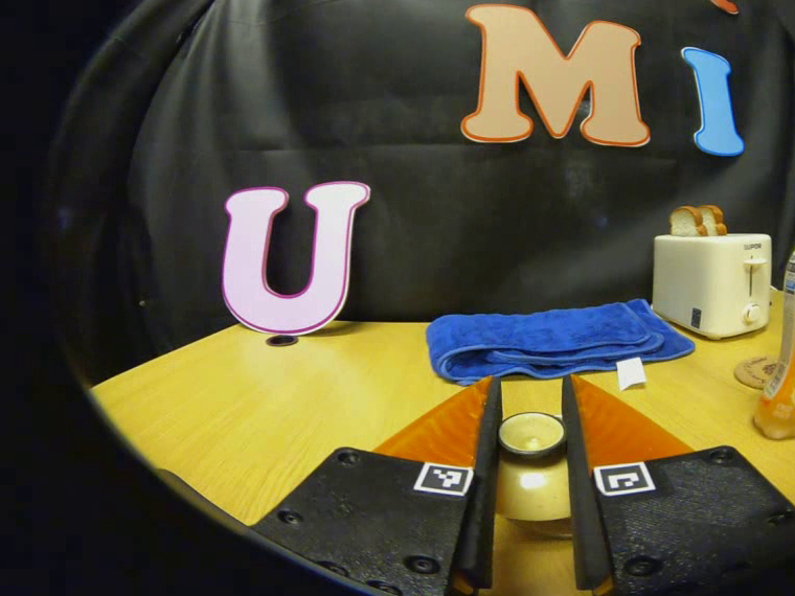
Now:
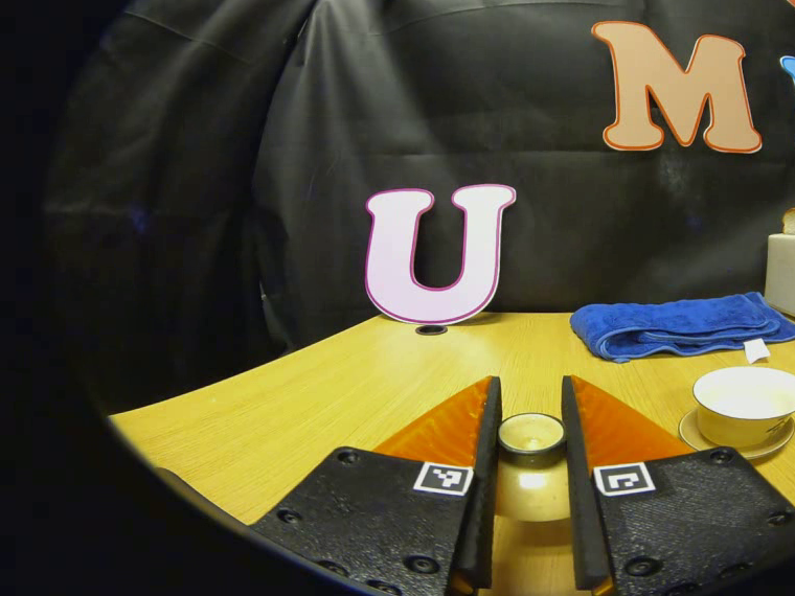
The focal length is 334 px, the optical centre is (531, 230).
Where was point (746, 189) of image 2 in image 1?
[629, 187]
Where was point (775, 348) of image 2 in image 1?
[655, 369]
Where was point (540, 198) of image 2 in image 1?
[396, 196]
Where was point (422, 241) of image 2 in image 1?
[277, 243]
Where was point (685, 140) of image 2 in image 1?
[558, 132]
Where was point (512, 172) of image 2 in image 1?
[367, 167]
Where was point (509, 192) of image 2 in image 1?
[363, 190]
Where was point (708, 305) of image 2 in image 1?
[582, 316]
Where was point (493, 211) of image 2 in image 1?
[344, 211]
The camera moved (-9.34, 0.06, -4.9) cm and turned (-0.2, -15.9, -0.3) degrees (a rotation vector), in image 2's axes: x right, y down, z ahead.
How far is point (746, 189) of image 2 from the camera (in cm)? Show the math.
Match in image 1: (629, 187)
Lens distortion: too large to triangulate
Depth ≈ 56.2 cm
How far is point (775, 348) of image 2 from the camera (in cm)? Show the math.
Match in image 1: (655, 369)
Lens distortion: too large to triangulate
Depth ≈ 33.3 cm
